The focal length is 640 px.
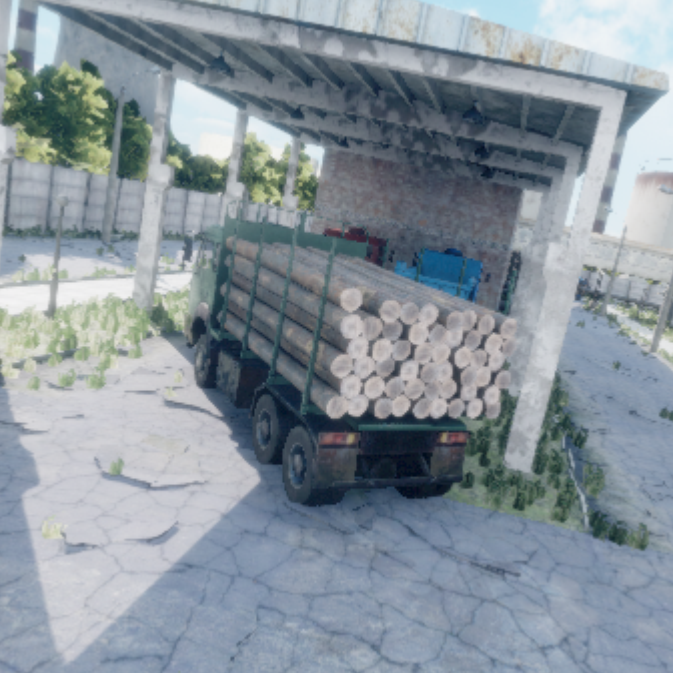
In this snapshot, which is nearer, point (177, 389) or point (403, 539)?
point (403, 539)

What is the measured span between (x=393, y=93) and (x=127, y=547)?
16.2m

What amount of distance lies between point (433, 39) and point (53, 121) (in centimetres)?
3588

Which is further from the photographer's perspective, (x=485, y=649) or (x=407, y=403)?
(x=407, y=403)

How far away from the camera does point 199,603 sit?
7470 millimetres

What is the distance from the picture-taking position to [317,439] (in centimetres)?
968

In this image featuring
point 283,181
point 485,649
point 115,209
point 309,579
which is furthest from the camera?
point 283,181

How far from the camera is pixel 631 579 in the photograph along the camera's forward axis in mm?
9354

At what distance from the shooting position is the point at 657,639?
7867 mm

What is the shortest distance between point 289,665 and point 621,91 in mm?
11378

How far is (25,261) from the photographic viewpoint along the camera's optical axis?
28.2 meters

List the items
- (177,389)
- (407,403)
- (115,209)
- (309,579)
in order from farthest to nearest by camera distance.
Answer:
(115,209) > (177,389) > (407,403) > (309,579)

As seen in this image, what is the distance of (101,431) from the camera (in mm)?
11971

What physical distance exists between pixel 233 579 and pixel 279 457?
3332 mm

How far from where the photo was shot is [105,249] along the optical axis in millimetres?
36751

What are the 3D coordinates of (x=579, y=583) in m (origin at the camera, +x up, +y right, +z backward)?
(-3.69, 3.65, -9.02)

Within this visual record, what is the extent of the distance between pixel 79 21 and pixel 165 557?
1443cm

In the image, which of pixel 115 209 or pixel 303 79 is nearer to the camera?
pixel 303 79

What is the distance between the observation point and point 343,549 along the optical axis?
9076mm

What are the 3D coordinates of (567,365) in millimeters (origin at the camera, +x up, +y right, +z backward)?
(-1331, 10608, -27913)

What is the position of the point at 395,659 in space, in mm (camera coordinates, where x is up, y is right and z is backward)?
(-3555, 679, -6899)

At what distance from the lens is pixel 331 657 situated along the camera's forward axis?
268 inches

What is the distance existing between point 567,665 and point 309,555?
3.60m
